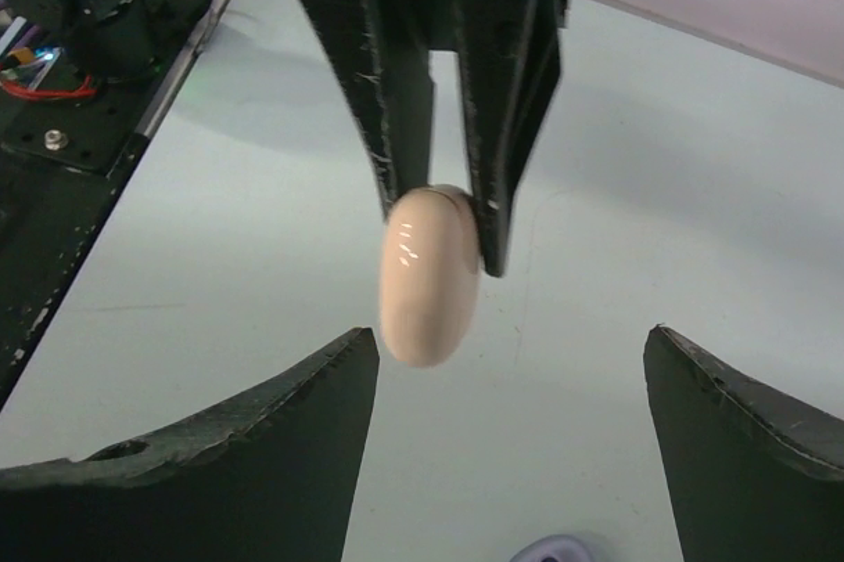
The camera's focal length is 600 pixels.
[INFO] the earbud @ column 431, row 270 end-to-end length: 5.1 cm.
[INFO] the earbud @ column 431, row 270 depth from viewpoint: 16.2 cm.
